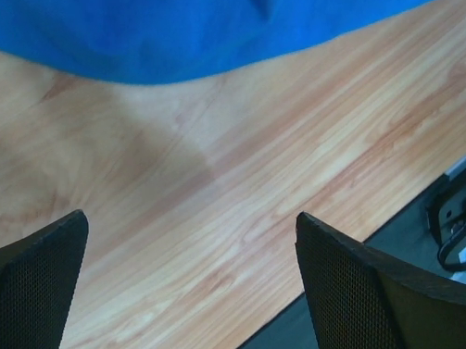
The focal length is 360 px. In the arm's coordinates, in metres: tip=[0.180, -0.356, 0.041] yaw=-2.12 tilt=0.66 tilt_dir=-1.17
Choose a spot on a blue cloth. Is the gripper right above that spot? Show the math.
Blue cloth: at (125, 16)
Spot straight below the gripper: (163, 197)
Error right in the picture ≈ -0.016 m
Error up in the picture ≈ 0.080 m
Picture right, in the arm's axes = (cos(yaw), sin(yaw)) = (cos(-2.12), sin(-2.12)) = (-0.522, -0.853)
Picture up, in the arm's axes = (-sin(yaw), cos(yaw)) = (0.853, -0.522)
Move = error right × picture right + error up × picture up = -0.016 × (-0.522, -0.853) + 0.080 × (0.853, -0.522) = (0.077, -0.028) m
Goal = tip + move = (0.180, -0.356) + (0.077, -0.028) = (0.257, -0.384) m
Length of the move = √(0.077² + (-0.028)²) = 0.082 m
Lined up (within 0.02 m)? 0.082 ≥ 0.02, so no
